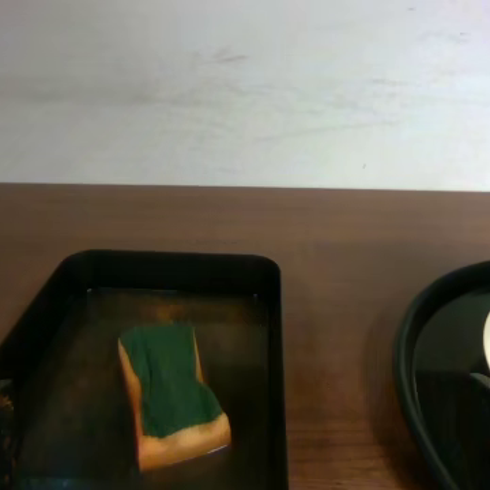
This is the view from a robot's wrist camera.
the sponge distance (gripper tips) (centimetres) = 18
